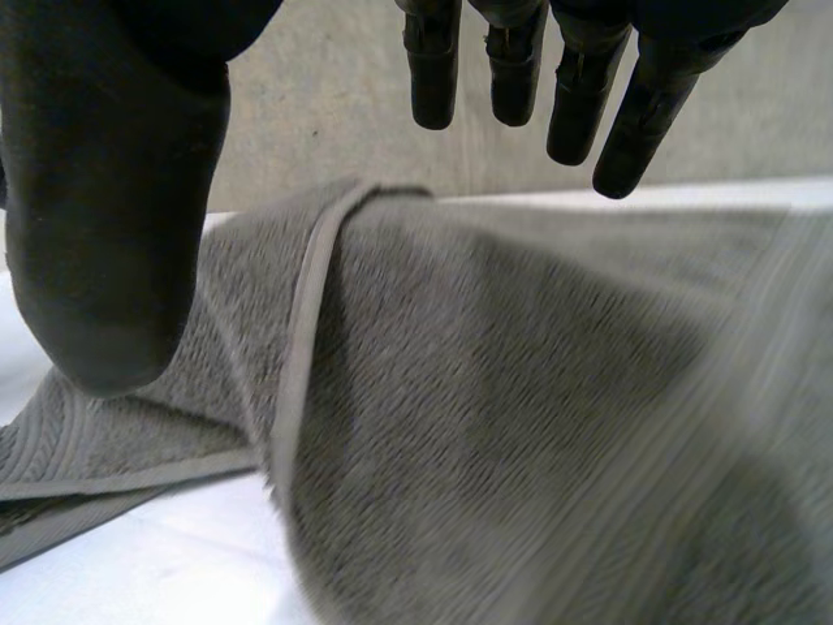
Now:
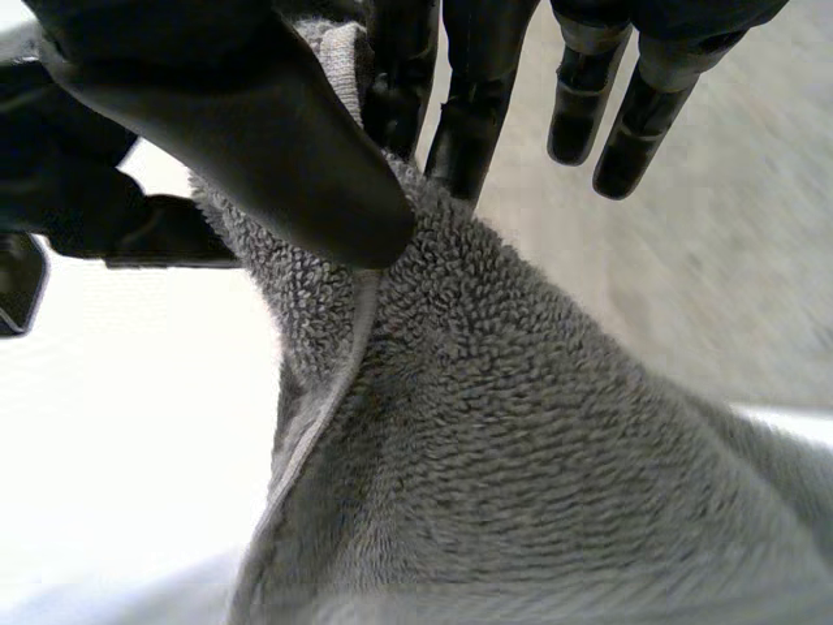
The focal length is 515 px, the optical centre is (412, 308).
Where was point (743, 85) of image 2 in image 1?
out of view
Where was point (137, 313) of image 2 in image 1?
out of view
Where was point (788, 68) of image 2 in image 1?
out of view
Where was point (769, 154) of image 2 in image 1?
out of view
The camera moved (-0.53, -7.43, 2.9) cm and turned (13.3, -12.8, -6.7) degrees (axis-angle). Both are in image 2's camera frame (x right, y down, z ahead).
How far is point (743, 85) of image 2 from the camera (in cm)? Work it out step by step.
Same point in image 1: out of view, so can't triangulate
Depth ≈ 48.1 cm
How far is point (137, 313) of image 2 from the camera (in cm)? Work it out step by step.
Same point in image 1: out of view, so can't triangulate
Depth ≈ 71.1 cm
